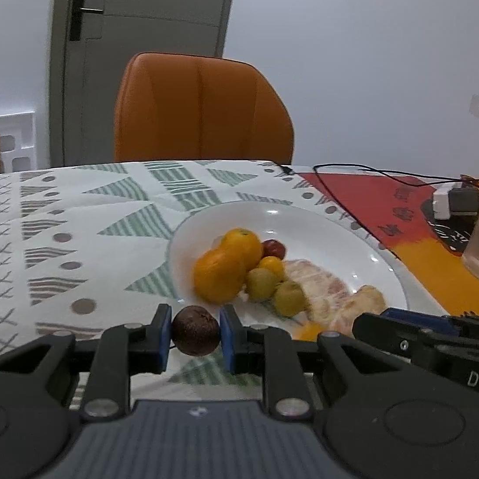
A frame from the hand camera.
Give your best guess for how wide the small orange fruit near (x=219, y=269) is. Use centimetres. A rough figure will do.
4 centimetres
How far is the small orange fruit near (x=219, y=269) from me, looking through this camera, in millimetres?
233 millimetres
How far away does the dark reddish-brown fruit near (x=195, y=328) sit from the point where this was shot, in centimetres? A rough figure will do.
13 centimetres
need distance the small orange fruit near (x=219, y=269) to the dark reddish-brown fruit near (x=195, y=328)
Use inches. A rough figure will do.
4 inches
